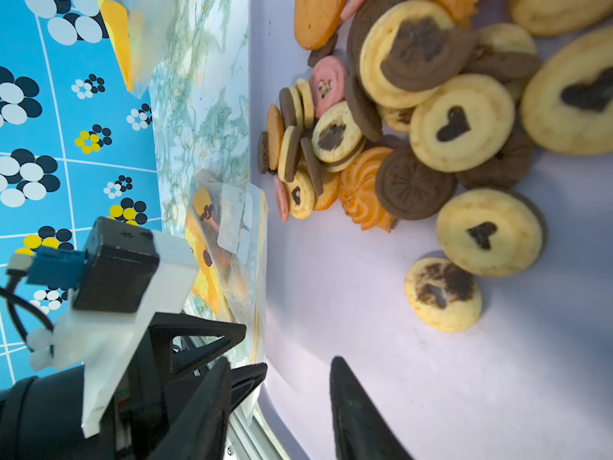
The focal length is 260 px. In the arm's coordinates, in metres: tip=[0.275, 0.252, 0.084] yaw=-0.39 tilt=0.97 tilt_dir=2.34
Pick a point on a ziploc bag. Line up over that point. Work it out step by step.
Ziploc bag: at (140, 21)
Where the gripper would land: (387, 314)
Offset right in the image ~ -0.337 m
Offset up in the image ~ 0.271 m
Image right, in the arm's axes = (cos(yaw), sin(yaw)) = (cos(-0.39), sin(-0.39)) = (0.925, -0.380)
Image up, in the arm's axes = (-sin(yaw), cos(yaw)) = (0.380, 0.925)
Move = offset right * image right + offset up * image up = -0.337 * (0.925, -0.380) + 0.271 * (0.380, 0.925) = (-0.209, 0.379) m
New position = tip + move = (0.275, 0.252) + (-0.209, 0.379) = (0.066, 0.631) m
Distance to move = sqrt((-0.209)**2 + 0.379**2) = 0.433 m
Lined up already (within 0.02 m)? 0.433 >= 0.02, so no
